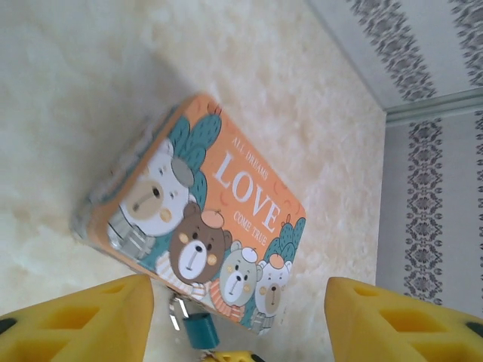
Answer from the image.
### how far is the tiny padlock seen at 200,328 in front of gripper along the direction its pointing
84mm forward.

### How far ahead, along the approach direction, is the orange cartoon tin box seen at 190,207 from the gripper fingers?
Approximately 105mm.

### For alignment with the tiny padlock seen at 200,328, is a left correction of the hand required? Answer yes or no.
yes

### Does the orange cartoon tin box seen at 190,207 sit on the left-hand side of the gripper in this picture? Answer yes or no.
yes

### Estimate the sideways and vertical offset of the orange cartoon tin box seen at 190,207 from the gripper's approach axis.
33mm left, 32mm down.

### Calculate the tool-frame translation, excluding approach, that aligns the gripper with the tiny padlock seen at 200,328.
29mm left, 126mm down.

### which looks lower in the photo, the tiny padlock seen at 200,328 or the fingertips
The tiny padlock seen at 200,328.

